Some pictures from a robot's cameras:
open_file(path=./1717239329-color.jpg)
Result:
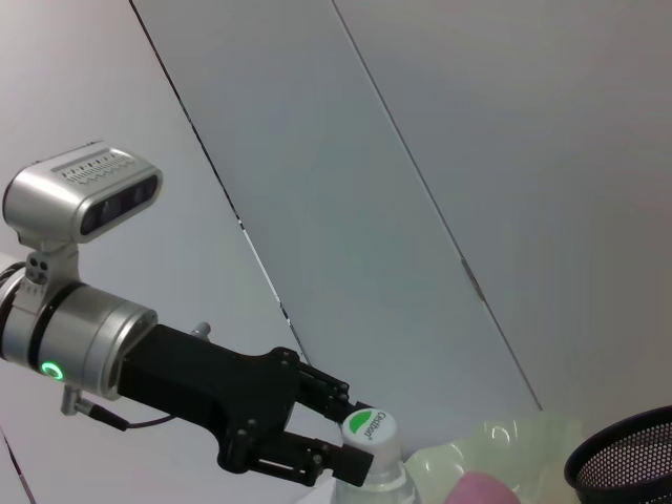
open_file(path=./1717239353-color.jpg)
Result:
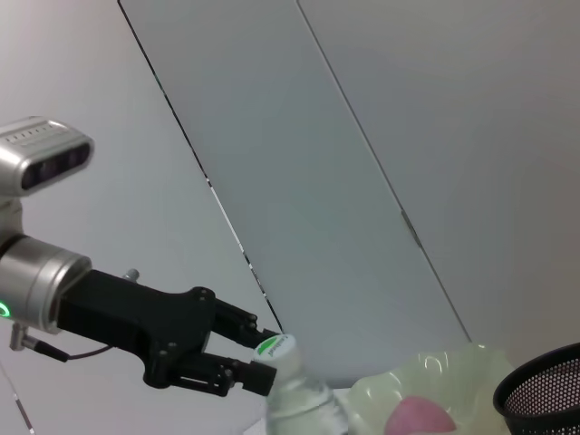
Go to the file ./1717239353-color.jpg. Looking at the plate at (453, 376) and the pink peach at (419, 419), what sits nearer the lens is the pink peach.
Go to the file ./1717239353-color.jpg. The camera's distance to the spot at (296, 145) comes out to 73 centimetres.
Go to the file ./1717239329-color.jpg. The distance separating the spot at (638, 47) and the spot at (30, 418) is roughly 75 centimetres.
